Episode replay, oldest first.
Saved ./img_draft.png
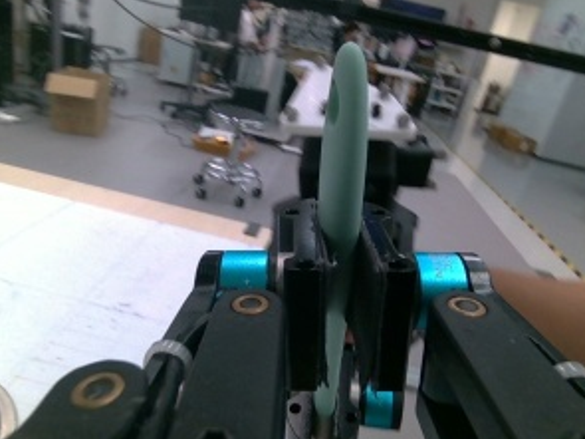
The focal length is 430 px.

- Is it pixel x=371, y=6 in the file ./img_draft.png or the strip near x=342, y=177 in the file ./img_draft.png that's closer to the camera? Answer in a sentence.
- The nearer one is the strip near x=342, y=177 in the file ./img_draft.png.
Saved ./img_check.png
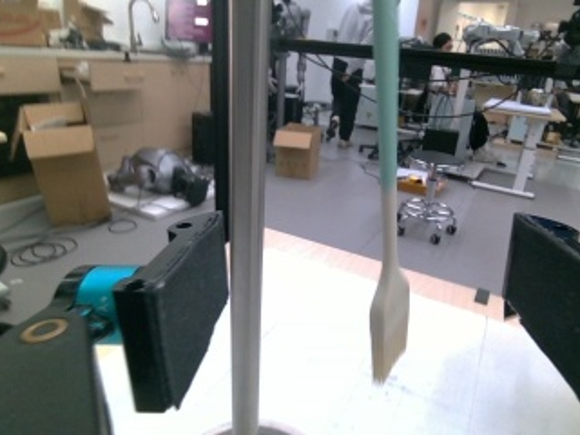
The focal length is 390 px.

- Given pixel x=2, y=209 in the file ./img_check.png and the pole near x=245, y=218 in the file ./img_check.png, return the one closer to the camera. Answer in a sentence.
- The pole near x=245, y=218 in the file ./img_check.png is the nearer one.
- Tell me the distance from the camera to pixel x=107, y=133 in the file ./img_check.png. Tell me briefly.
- Close to 271.6 centimetres.
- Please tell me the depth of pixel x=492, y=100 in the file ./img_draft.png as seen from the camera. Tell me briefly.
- Estimated at 556.9 centimetres.
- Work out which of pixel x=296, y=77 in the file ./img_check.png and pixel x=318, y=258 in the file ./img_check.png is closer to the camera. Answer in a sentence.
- Pixel x=318, y=258 in the file ./img_check.png is the nearer one.
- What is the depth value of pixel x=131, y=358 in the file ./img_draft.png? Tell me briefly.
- 35.8 centimetres.
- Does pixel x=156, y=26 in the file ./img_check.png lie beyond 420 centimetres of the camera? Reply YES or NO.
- NO
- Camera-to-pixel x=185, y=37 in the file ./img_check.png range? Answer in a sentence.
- Pixel x=185, y=37 in the file ./img_check.png sits about 335.9 centimetres away.
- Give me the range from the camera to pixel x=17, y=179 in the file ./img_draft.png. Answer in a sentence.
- The depth is 63.9 centimetres.
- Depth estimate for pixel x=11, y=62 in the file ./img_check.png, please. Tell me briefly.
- Maybe 226.0 centimetres.
